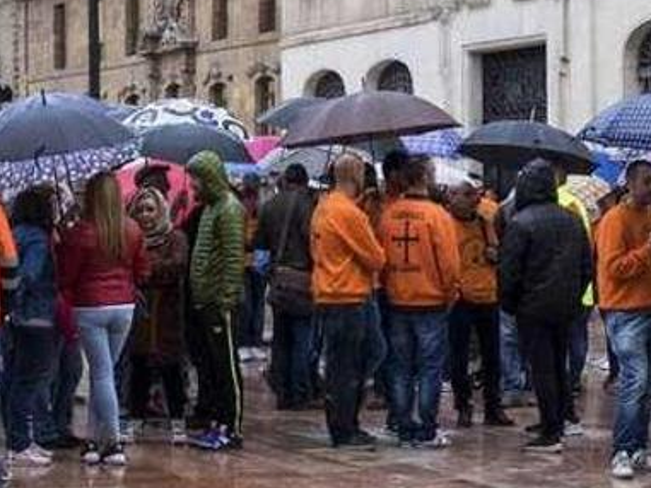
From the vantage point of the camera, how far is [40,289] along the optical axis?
35.8 ft

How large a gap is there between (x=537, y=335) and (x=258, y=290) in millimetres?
6605

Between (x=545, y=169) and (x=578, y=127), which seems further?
(x=578, y=127)

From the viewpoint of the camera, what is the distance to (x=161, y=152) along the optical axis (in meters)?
15.9

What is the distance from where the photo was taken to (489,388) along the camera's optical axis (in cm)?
1325

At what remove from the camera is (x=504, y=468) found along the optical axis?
11.1 metres

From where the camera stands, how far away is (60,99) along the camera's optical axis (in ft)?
37.4

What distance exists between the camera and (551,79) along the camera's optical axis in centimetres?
2836

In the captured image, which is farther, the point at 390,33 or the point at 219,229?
the point at 390,33

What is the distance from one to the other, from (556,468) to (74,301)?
2978 mm

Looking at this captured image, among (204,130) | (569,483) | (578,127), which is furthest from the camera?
(578,127)

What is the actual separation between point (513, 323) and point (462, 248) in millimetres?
1631

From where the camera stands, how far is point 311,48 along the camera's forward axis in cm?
3491

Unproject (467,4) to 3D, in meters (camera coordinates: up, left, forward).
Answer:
(3.82, -2.26, 30.02)

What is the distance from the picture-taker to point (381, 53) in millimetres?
32565

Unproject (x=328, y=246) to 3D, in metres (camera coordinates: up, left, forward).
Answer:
(-0.02, -0.02, 11.48)

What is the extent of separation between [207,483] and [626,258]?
2674mm

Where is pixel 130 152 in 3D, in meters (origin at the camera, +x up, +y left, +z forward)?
(0.57, 1.20, 11.78)

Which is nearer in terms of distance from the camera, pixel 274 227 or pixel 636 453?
pixel 636 453

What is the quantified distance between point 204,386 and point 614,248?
9.50 ft

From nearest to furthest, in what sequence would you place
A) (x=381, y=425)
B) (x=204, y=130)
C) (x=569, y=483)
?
(x=569, y=483) → (x=381, y=425) → (x=204, y=130)

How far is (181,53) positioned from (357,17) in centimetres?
812

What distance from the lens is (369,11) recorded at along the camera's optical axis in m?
33.1
